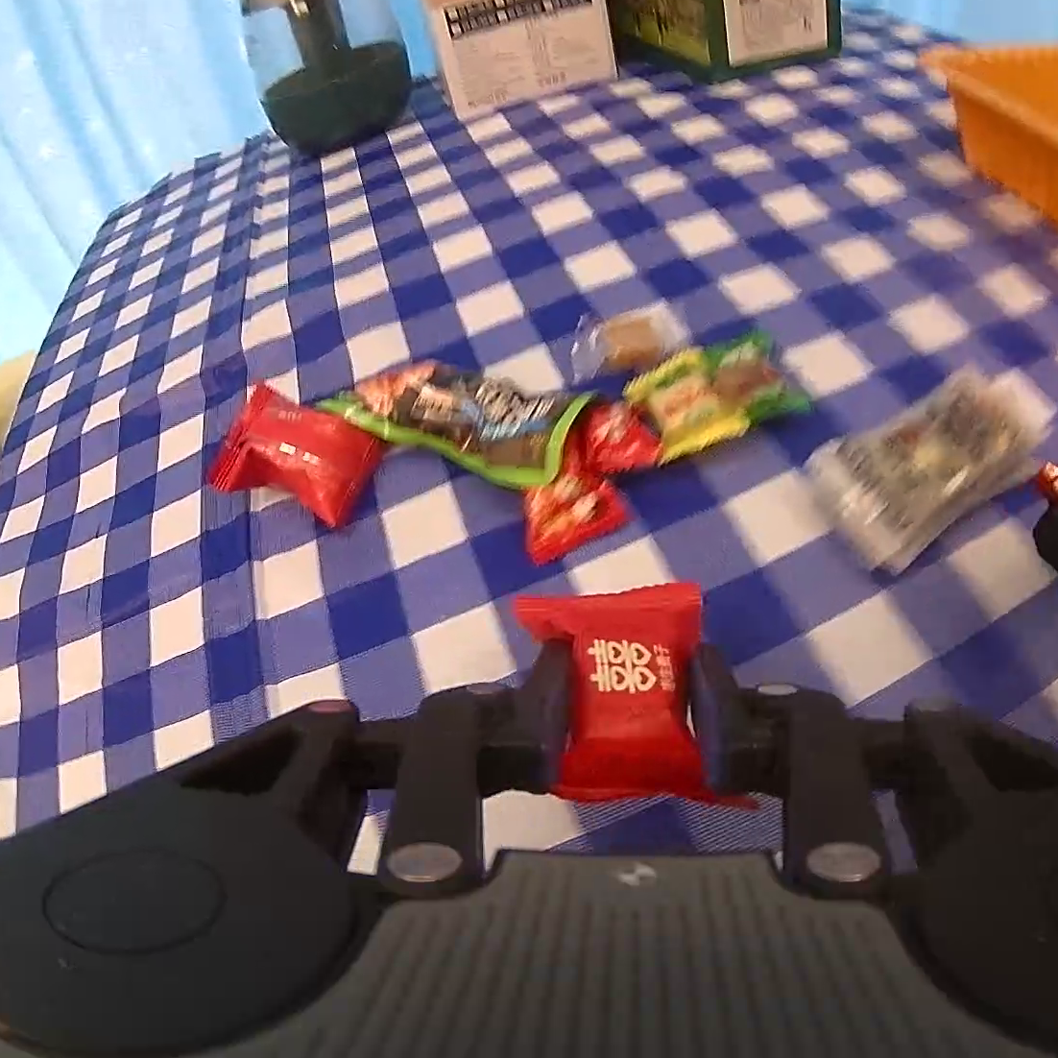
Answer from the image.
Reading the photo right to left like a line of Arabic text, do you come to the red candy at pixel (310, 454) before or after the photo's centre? After.
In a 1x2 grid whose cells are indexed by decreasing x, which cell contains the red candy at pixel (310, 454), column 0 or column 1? Column 1.
